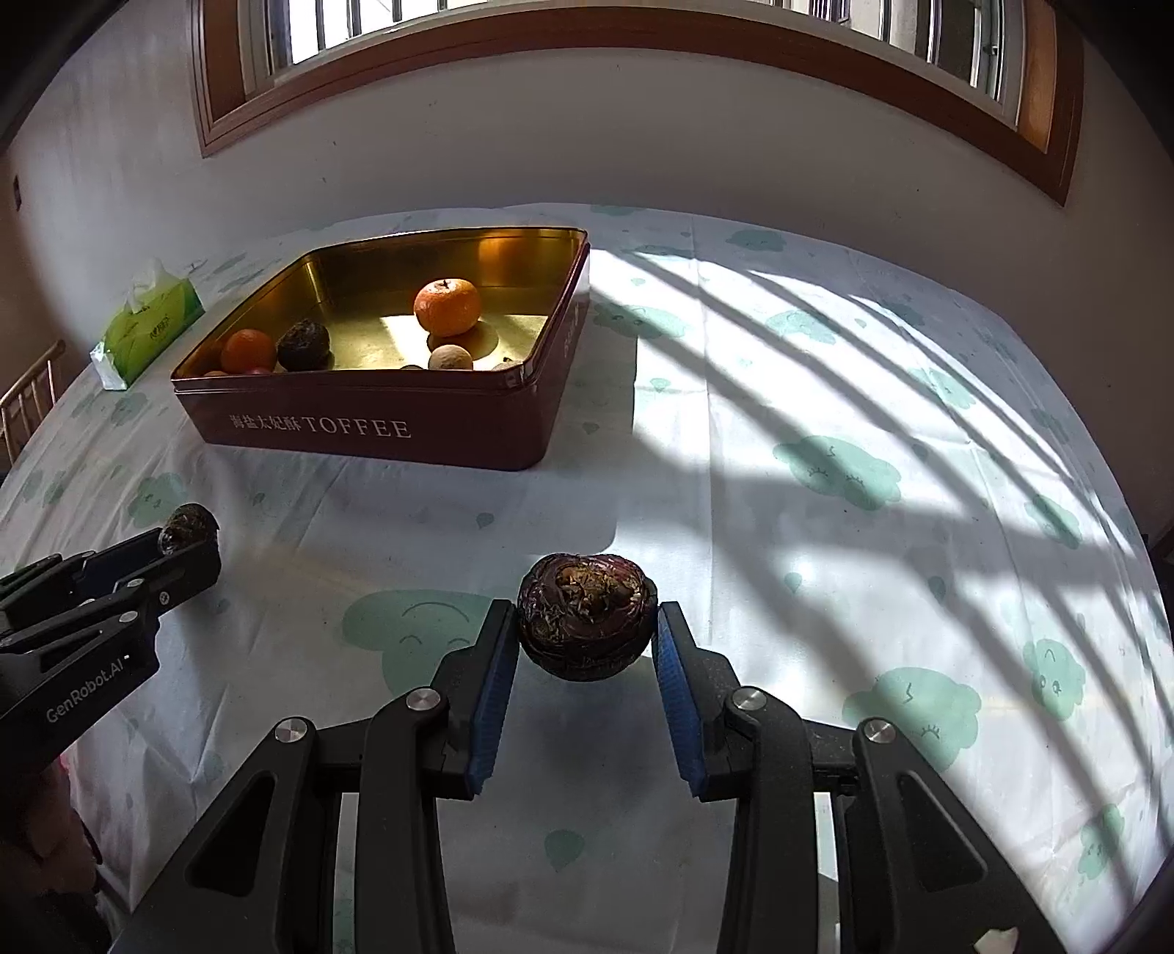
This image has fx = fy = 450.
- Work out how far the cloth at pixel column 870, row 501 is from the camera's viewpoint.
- 18.2 centimetres.
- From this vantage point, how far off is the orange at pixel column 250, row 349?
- 21.4 centimetres.
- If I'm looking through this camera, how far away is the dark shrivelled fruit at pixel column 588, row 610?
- 10.4 centimetres.
